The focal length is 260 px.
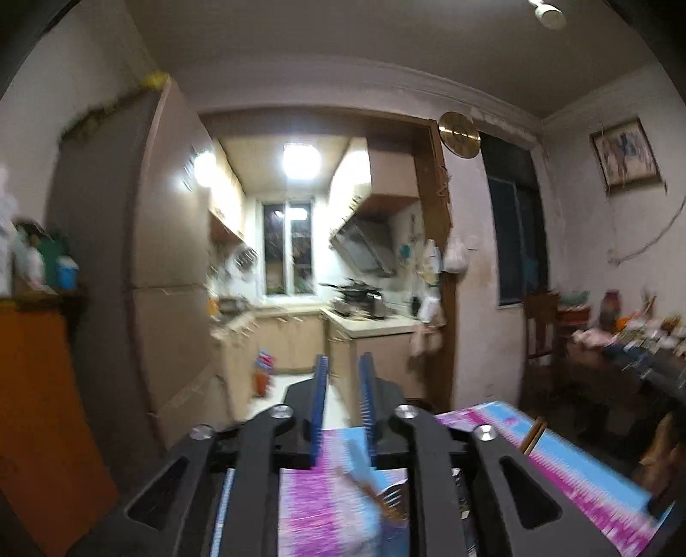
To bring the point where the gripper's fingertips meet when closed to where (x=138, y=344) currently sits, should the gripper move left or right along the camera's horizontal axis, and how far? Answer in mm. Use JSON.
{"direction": "left", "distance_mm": 549}

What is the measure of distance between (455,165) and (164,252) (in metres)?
1.656

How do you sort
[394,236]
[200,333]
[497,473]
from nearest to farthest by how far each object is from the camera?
[497,473] → [200,333] → [394,236]

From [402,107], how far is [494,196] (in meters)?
0.907

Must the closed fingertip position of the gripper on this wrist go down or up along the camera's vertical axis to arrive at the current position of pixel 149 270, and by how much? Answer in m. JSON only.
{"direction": "up", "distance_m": 0.097}

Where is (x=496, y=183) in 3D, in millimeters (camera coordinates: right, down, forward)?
(1171, -826, 1630)

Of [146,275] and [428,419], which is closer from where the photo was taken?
[428,419]

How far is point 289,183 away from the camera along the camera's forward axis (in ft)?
10.087

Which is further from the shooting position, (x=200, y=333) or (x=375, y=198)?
(x=375, y=198)

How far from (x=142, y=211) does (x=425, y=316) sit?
1506mm

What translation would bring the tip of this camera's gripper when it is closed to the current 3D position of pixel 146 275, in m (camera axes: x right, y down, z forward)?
(-0.552, -0.081, 0.466)

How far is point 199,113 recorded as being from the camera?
1145 mm

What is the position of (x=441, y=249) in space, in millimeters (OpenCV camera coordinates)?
(603, -261, 1513)

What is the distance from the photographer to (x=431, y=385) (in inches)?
65.90

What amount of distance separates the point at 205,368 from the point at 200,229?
0.595 m

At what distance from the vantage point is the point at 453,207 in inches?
56.80

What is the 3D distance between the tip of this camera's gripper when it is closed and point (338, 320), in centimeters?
198.0

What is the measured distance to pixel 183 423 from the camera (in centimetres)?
68.7

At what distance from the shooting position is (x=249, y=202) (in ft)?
10.915

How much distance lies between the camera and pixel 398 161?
1.676 m

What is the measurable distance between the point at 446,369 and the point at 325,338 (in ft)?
5.259

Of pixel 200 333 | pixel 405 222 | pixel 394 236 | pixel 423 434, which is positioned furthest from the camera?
pixel 394 236

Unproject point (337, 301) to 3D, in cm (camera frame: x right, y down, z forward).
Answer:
(-4.9, 9.4, 264.5)

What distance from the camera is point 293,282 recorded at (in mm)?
3563

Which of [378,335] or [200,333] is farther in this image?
[378,335]

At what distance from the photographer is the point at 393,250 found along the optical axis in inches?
92.32

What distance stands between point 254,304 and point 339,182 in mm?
1858
